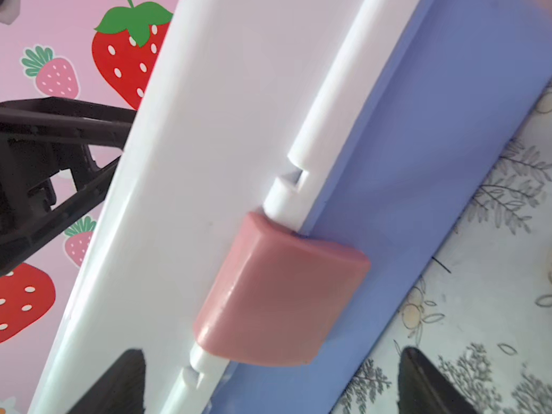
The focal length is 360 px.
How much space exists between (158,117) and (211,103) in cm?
1.5

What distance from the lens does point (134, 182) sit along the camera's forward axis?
0.344ft

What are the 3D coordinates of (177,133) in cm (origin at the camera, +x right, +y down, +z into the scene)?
(-2.8, -1.9, 9.8)

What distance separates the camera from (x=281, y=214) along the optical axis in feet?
0.364

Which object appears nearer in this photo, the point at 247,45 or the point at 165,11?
the point at 247,45

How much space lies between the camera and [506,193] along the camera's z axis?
135 millimetres

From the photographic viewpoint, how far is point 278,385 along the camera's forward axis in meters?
0.163

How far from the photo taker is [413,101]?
109 millimetres

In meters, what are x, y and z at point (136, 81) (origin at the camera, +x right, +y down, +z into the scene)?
(-0.252, -0.214, 0.625)

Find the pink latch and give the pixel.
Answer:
(280, 292)

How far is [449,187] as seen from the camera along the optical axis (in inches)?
5.37

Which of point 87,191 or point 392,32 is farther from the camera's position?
point 87,191

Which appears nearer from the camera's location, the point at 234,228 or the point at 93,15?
the point at 234,228

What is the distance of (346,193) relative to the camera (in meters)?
0.118

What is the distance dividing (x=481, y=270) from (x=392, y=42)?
0.295 ft

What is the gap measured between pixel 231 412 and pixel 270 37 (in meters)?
0.141

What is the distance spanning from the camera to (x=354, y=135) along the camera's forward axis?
10.1 centimetres

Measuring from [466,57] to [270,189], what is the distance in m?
0.072
